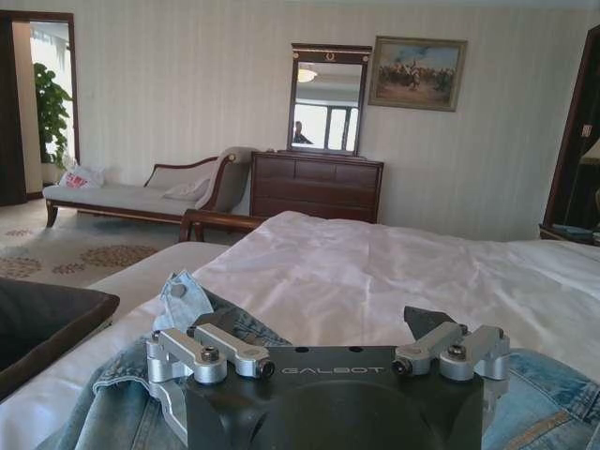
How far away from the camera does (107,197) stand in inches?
128.00

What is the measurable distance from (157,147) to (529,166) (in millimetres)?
3590

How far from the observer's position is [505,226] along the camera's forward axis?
3432 millimetres

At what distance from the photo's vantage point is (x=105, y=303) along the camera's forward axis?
64.8 cm

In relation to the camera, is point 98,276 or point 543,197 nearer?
point 98,276

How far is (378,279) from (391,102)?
9.199 ft

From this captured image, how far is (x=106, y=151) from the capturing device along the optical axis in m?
3.889

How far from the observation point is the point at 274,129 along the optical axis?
3.594m

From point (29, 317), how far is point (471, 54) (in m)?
3.627

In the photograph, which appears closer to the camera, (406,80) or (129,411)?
(129,411)

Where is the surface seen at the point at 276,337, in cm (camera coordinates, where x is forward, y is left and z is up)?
(49.9, 3.5, -14.5)

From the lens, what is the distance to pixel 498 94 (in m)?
3.230

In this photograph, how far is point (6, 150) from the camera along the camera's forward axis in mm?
3951

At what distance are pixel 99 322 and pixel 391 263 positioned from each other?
81.6 cm

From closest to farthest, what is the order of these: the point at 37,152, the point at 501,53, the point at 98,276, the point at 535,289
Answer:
the point at 535,289 < the point at 98,276 < the point at 501,53 < the point at 37,152

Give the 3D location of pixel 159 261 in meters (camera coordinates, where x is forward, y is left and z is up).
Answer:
(1.520, 0.585, -0.129)

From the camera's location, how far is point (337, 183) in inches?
123.81

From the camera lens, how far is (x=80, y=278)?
7.671 ft

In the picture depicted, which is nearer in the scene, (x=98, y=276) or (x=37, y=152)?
(x=98, y=276)

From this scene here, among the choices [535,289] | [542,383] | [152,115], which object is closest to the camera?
[542,383]

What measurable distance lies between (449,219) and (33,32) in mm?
4925

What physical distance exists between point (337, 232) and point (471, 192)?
2.445 meters

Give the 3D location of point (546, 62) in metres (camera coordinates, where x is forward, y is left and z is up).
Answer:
(3.122, -2.084, 1.429)
